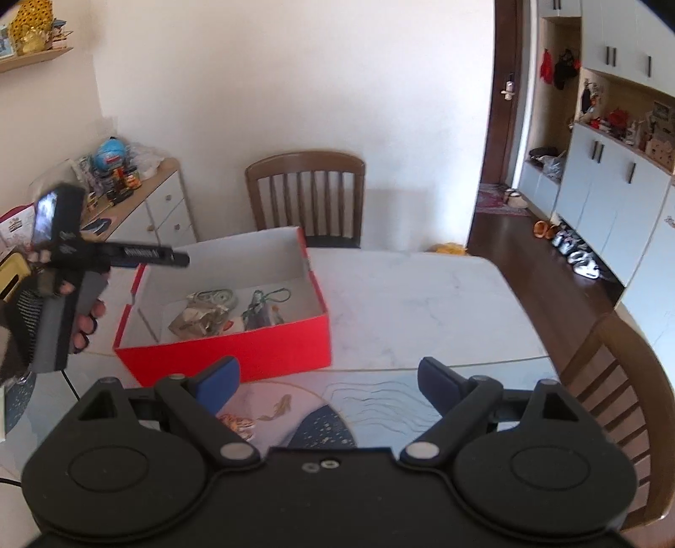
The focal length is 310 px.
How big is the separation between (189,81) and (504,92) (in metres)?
2.664

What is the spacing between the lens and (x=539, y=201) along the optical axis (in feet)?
7.419

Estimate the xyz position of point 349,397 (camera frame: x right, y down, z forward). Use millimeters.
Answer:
(24, 144, 392)

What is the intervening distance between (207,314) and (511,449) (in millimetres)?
465

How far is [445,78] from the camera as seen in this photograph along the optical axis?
36.83 inches

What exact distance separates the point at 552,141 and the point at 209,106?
295.9 centimetres

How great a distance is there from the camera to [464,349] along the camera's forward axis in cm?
44.1

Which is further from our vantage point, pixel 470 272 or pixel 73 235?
pixel 470 272

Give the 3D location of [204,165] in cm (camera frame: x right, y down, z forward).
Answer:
(-52.6, -51.0, 116.9)

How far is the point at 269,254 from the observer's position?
52.9 cm

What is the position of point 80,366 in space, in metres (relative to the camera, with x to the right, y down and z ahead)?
(-0.450, 0.142, 0.418)

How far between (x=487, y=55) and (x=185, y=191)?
4.547 feet

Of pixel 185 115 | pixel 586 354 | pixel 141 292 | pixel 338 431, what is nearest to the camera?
pixel 338 431

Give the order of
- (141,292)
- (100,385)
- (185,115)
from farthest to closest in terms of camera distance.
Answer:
1. (185,115)
2. (141,292)
3. (100,385)

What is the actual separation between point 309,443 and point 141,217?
37.10 inches

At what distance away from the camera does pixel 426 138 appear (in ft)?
3.624

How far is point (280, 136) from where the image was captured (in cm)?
110.9

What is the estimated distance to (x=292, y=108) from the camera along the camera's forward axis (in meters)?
1.036

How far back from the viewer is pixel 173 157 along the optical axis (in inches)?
44.74

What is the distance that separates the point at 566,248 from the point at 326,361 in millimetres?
2339

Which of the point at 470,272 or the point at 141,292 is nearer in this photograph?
the point at 141,292

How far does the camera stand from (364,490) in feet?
0.153

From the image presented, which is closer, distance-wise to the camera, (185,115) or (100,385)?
(100,385)
